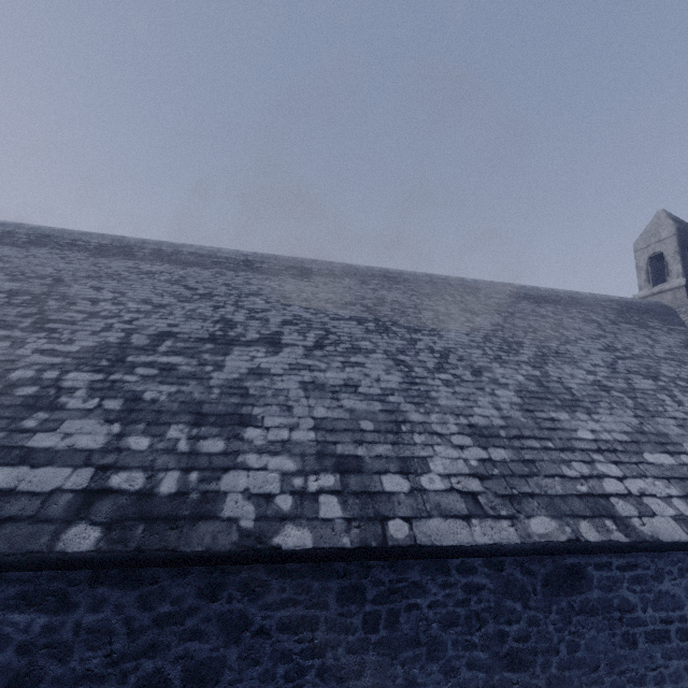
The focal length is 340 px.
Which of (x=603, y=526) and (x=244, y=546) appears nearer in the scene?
(x=244, y=546)

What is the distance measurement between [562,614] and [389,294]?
7.74 meters

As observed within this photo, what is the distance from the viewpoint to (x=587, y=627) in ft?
13.6

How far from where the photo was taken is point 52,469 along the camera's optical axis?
12.6ft

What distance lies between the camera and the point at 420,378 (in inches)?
254

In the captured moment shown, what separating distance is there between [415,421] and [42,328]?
6.67 meters

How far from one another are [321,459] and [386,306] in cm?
550

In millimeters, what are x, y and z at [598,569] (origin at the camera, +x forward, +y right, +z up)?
(4316, 3190, -2826)

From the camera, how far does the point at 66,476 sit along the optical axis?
149 inches

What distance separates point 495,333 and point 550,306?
3.99m

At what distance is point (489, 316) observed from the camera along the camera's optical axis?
9.69m

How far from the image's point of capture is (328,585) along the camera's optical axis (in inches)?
146

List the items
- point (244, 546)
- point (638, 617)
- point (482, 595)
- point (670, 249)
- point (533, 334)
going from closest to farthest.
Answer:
point (244, 546)
point (482, 595)
point (638, 617)
point (533, 334)
point (670, 249)

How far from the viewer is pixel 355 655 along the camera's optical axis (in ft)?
11.9

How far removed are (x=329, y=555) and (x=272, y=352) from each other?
12.3 feet

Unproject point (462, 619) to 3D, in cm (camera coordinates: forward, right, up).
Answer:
(390, 135, -313)

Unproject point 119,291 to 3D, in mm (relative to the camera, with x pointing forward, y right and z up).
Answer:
(7750, -5050, 1175)

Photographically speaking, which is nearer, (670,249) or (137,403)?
(137,403)

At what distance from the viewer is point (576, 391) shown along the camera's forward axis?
6984mm

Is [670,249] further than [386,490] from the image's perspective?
Yes

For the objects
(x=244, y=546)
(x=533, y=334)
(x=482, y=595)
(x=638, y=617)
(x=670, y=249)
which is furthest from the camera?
(x=670, y=249)

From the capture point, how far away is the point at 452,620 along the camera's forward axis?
3.88m

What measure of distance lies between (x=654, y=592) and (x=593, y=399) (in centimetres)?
337
